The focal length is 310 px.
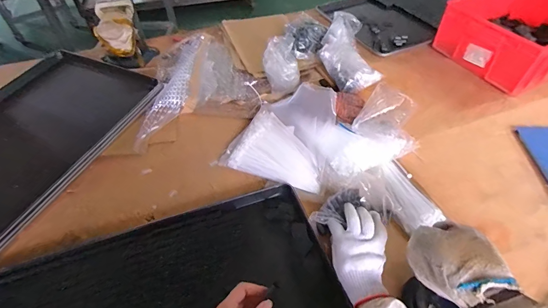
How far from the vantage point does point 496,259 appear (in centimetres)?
43.4

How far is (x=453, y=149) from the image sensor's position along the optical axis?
0.719 metres

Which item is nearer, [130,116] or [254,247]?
[254,247]

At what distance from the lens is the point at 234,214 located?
620 millimetres

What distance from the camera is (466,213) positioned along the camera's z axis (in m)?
0.613

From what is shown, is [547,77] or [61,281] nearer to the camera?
[61,281]

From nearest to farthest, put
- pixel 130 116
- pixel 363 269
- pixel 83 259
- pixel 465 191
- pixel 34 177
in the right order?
pixel 363 269
pixel 83 259
pixel 465 191
pixel 130 116
pixel 34 177

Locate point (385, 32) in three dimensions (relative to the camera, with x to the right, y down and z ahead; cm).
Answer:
(38.3, -41.5, 106.8)

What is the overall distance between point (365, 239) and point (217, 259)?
0.881ft

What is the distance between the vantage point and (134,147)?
728 mm

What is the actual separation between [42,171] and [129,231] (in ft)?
1.586

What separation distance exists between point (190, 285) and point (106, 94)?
646 mm

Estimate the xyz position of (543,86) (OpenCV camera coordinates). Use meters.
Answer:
(0.755, -0.190, 0.875)

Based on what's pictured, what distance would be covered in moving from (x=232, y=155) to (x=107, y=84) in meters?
0.485

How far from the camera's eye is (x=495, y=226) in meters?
0.594

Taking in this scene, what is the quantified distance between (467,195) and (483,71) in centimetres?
45.2

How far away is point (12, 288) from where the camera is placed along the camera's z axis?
20.71 inches

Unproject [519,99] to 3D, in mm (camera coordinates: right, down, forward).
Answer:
(659, -146, 836)

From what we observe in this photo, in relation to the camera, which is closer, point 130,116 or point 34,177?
point 130,116

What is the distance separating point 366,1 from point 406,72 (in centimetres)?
49.8

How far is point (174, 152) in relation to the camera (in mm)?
756

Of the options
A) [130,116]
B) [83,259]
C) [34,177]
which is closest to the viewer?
[83,259]

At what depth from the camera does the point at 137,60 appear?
0.975 meters
